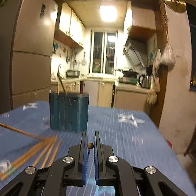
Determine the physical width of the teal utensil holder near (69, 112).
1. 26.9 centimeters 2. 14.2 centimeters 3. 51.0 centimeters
2
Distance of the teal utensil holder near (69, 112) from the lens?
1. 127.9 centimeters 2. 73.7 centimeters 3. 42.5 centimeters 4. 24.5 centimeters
3
